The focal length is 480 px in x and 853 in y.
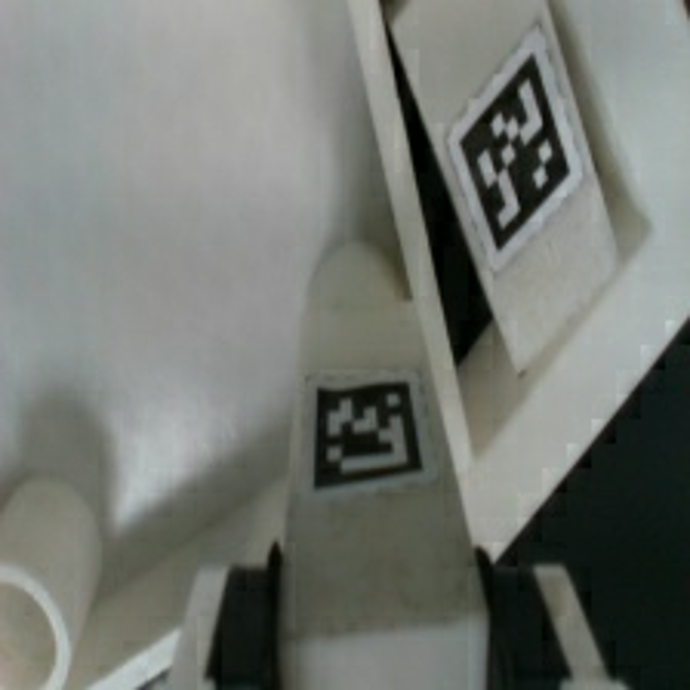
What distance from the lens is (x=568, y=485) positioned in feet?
0.583

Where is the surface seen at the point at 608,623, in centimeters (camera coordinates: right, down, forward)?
(10.3, 6.4, 19.6)

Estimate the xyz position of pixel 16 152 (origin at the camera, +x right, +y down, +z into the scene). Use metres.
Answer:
(-0.095, -0.030, 0.139)

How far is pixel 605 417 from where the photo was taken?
13.7 cm

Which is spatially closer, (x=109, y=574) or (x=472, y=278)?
(x=472, y=278)

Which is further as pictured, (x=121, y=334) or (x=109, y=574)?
(x=109, y=574)

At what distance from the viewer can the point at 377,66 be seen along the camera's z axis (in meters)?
0.113

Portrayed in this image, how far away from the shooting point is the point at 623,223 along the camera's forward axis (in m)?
0.133

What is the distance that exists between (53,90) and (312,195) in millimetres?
73

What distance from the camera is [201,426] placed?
0.538ft

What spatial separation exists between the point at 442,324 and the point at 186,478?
0.311ft

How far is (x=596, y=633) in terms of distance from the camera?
196 mm

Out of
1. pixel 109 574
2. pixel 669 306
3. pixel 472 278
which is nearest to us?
pixel 669 306

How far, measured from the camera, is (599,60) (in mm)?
113

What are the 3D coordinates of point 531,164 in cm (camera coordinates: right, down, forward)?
(4.4, -2.4, 12.0)

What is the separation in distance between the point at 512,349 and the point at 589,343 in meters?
0.021

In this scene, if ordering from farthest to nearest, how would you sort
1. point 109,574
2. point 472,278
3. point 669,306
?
point 109,574
point 472,278
point 669,306

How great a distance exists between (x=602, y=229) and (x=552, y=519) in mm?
78

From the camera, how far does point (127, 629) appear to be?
0.562ft

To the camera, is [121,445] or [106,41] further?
[121,445]

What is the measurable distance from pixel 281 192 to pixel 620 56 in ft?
0.295

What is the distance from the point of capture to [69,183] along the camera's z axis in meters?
0.142
